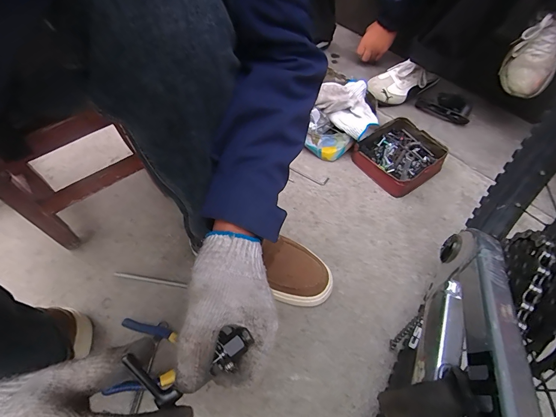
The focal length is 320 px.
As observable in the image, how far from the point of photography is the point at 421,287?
0.58 m

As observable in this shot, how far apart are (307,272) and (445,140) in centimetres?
51.2

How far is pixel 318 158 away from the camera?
76.8cm

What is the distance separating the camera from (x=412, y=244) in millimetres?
629

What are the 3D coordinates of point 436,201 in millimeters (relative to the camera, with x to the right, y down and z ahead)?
(336, -14, 686)

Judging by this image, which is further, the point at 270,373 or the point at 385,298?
the point at 385,298

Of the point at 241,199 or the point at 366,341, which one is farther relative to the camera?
the point at 366,341

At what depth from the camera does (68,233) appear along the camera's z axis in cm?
63.0

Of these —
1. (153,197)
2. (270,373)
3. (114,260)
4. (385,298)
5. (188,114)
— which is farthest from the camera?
(153,197)

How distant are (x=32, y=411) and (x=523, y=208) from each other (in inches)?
22.06

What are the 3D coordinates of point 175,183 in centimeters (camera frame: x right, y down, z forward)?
(-11.5, -2.8, 36.4)

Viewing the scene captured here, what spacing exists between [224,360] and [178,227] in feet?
1.48

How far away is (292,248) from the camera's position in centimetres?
57.8

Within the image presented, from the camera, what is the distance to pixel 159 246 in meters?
0.65

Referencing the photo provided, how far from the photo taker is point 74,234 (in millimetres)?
650

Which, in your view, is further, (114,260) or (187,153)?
(114,260)

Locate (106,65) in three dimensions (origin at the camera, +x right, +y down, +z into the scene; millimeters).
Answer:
(-120, -100, 226)

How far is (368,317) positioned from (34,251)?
654 millimetres

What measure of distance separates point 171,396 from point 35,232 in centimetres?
59.9

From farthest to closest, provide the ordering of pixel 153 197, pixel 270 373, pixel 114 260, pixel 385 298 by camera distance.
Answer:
pixel 153 197 → pixel 114 260 → pixel 385 298 → pixel 270 373

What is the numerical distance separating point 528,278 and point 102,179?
0.62 m

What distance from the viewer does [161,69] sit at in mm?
232

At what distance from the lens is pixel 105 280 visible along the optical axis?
0.61 metres
